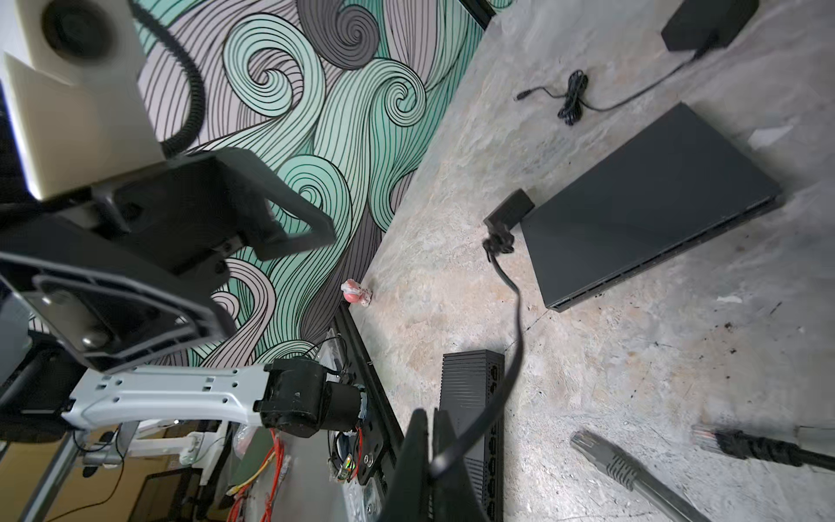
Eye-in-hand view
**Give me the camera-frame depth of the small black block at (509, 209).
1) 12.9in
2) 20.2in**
1

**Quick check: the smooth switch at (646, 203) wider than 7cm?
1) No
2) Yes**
2

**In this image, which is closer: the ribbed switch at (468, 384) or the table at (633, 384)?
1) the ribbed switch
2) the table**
2

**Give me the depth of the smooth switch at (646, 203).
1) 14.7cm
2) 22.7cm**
2

